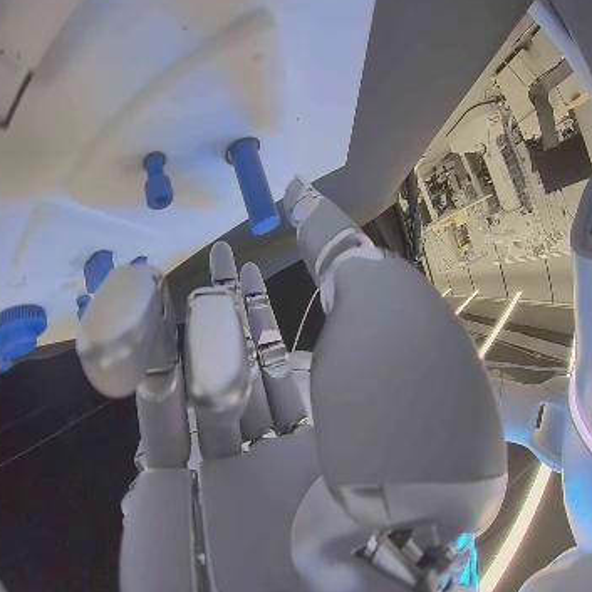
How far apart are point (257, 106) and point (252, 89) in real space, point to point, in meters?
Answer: approx. 0.01 m
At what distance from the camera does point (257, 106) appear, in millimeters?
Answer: approx. 103 mm
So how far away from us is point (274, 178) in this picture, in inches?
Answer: approx. 7 in
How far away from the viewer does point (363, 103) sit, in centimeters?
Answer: approx. 14 cm
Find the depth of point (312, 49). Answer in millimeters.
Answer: approx. 84 mm
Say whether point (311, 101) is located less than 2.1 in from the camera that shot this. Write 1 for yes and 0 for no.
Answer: 0
